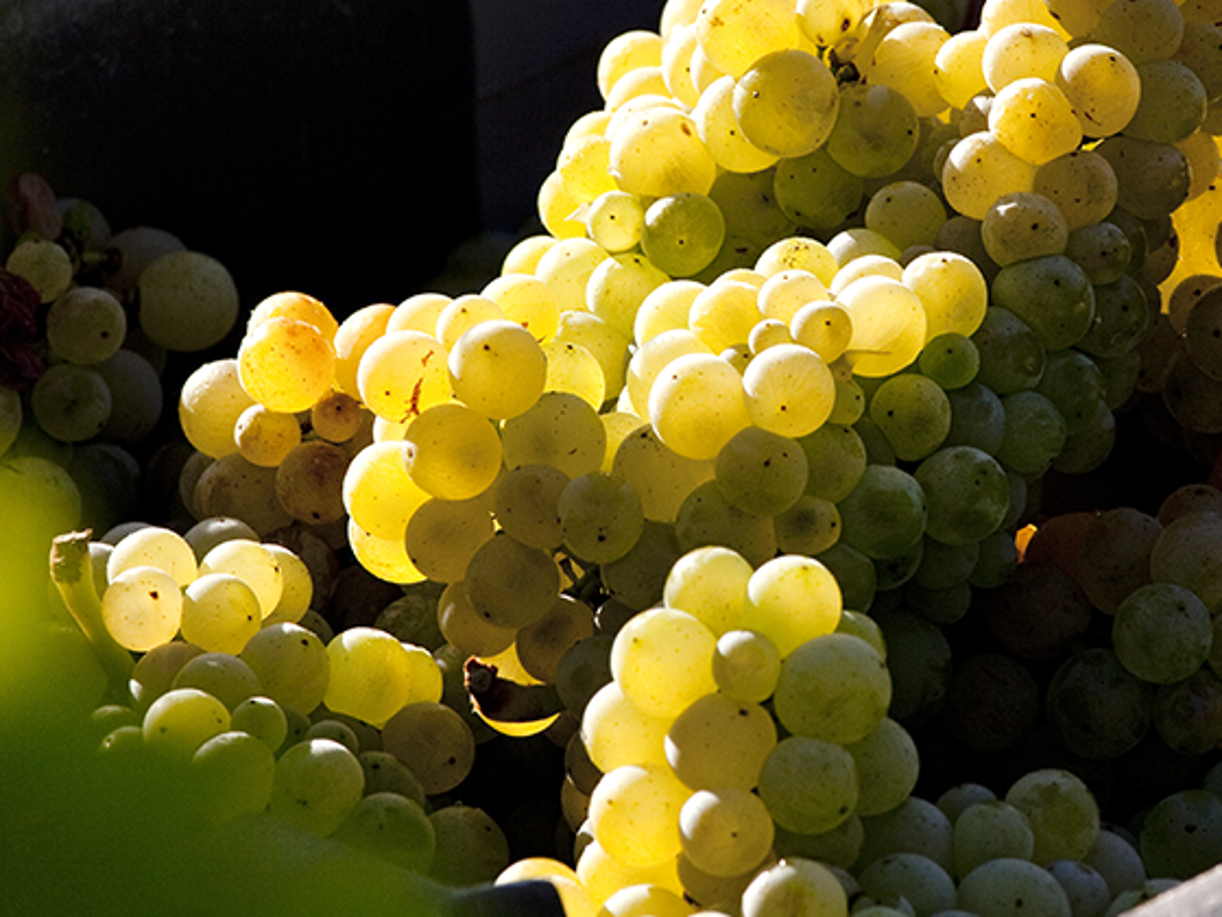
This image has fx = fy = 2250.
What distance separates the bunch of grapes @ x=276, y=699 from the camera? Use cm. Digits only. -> 34
